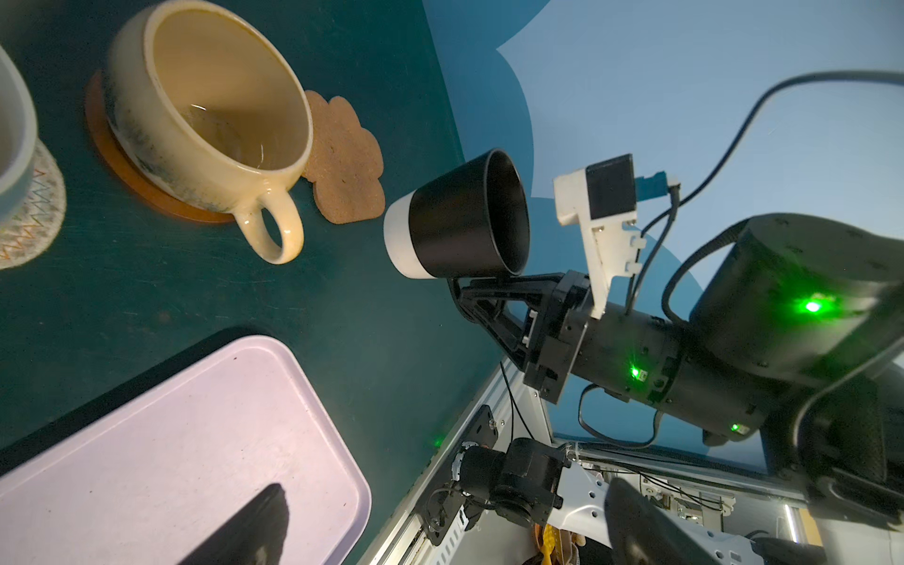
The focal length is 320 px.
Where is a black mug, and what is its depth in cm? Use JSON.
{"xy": [457, 222], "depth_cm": 23.1}
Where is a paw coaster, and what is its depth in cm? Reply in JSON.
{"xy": [345, 161], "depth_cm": 33.5}
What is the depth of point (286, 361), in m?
0.278
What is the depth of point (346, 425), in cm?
33.0
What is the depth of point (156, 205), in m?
0.214
